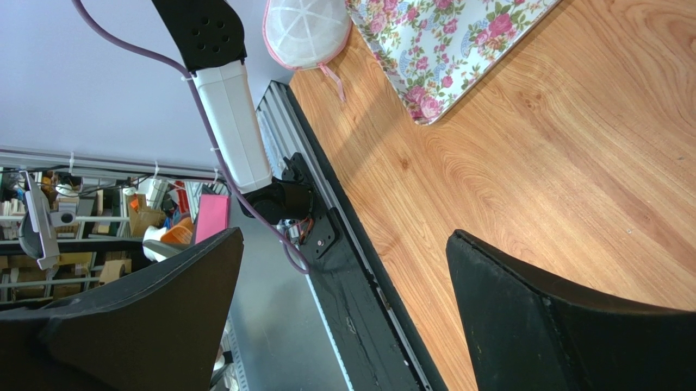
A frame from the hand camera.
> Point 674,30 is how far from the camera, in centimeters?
27 centimeters.
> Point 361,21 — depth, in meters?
0.55 meters.
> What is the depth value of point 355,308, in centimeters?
52 centimeters.
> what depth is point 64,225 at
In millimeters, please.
859 millimeters.
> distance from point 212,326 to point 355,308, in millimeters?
428 millimeters.
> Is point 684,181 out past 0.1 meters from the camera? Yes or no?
Yes.
